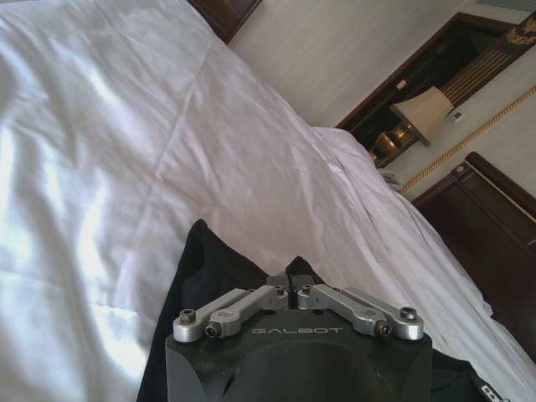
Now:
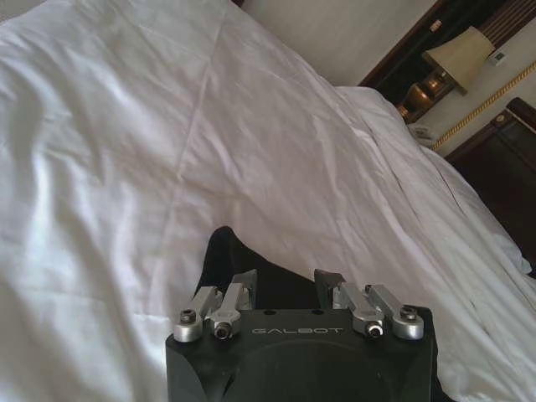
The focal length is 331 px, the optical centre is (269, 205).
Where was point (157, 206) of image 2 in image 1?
[133, 198]
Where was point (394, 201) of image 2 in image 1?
[367, 234]
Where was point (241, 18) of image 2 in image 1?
[227, 52]
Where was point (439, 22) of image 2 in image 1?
[404, 82]
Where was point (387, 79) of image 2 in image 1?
[359, 126]
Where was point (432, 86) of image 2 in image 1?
[399, 136]
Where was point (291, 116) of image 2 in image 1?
[271, 142]
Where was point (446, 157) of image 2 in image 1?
[412, 201]
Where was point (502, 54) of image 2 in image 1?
[460, 113]
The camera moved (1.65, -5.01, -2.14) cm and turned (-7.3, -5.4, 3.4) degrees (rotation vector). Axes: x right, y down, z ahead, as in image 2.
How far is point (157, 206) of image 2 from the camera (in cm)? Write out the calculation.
Same point in image 1: (133, 198)
Lens distortion: small
Corrected for the turn = (133, 198) rotated by (7.3, 5.4, -3.4) degrees = (166, 163)
Parallax in y = 163 - 206 = -43 px
Pixels from centre = 163 - 205 = -42 px
Depth = (focal length × move down - pixels from centre × move ahead) / parallax = (331 × (-5.01) - (-42) × (-2.14)) / (-43) = (-1658.31 - 89.88) / (-43) = -1748.19 / (-43) = 40.7 cm
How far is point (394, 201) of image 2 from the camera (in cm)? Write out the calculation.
Same point in image 1: (367, 234)
Lens distortion: small
Corrected for the turn = (367, 234) rotated by (7.3, 5.4, -3.4) degrees = (402, 185)
Parallax in y = 185 - 201 = -16 px
Pixels from centre = 185 - 205 = -20 px
Depth = (focal length × move down - pixels from centre × move ahead) / parallax = (331 × (-5.01) - (-20) × (-2.14)) / (-16) = (-1658.31 - 42.8) / (-16) = -1701.11 / (-16) = 106.3 cm
